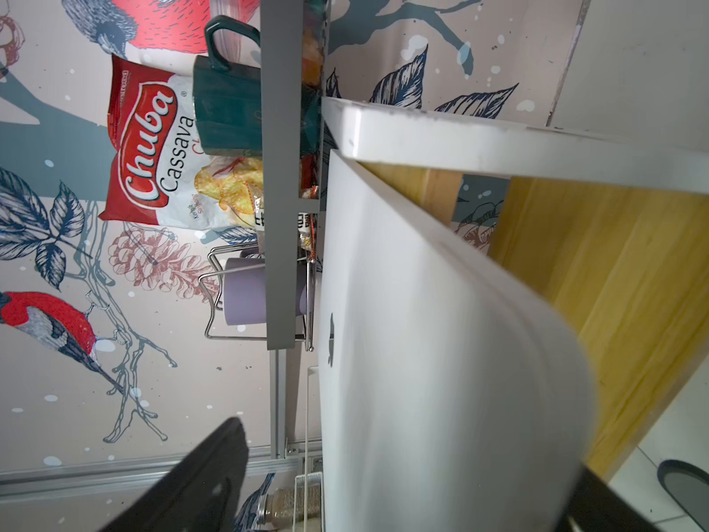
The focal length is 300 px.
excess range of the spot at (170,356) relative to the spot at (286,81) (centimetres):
31
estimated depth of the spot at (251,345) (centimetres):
60
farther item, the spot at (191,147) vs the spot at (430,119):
spot at (191,147)
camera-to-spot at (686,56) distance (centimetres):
29
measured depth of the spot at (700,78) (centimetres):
27
